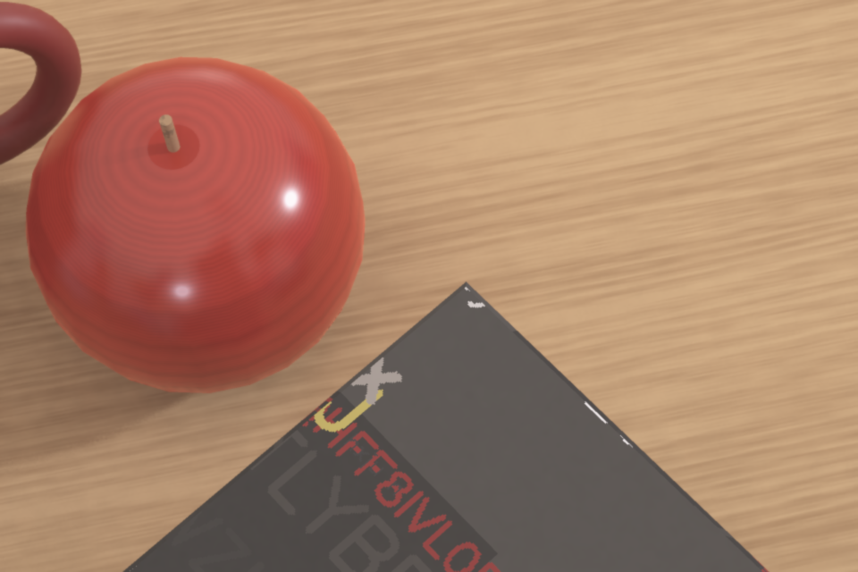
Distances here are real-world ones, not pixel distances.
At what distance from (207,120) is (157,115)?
10mm

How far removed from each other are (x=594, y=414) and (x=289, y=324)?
0.523 feet

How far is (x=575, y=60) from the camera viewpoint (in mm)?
428

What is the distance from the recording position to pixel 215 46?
1.418ft

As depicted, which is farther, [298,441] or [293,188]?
[293,188]

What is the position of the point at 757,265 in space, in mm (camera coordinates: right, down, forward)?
(77, -5, 402)

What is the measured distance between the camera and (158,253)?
1.109 ft

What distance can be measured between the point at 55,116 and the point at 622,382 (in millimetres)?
142

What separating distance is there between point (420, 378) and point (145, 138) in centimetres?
15.6

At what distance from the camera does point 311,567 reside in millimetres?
193

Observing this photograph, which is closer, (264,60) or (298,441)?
(298,441)

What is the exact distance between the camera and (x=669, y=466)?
1.251ft

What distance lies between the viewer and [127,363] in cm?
35.5

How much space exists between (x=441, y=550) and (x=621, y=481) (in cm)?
2.2

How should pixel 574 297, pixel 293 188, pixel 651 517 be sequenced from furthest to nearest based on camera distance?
pixel 574 297
pixel 293 188
pixel 651 517

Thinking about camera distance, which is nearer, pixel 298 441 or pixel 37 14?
pixel 298 441

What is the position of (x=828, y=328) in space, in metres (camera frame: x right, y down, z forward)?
(0.092, 0.010, 0.395)

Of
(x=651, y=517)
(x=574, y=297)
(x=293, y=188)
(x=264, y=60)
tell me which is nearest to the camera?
(x=651, y=517)

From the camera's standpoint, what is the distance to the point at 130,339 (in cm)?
34.7

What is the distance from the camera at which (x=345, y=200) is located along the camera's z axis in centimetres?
35.8

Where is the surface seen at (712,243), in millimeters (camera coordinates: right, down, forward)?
(67, -10, 405)

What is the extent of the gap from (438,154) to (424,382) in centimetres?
21.8

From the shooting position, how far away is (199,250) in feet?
1.109
